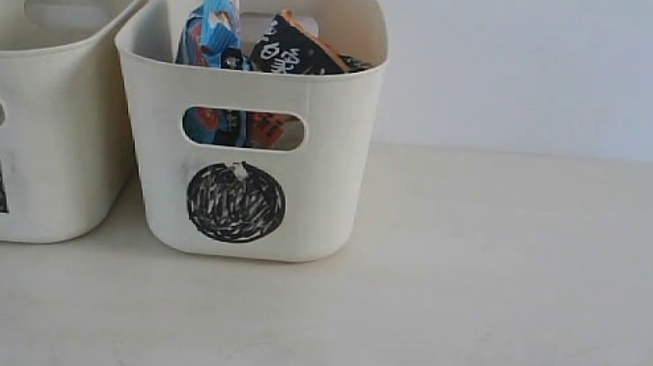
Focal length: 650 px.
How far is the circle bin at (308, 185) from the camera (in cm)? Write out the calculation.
Physical span ≈ 15.6 cm
Edge pixels: (134, 126), (372, 126)
Span in the image = 372 - 134 = 238 px
Distance from the camera = focal length · physical span / span in the image = 650 · 15.6 / 238 = 42.6 cm
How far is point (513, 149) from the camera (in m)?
0.655
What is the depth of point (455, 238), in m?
0.522
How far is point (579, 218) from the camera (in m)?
0.559
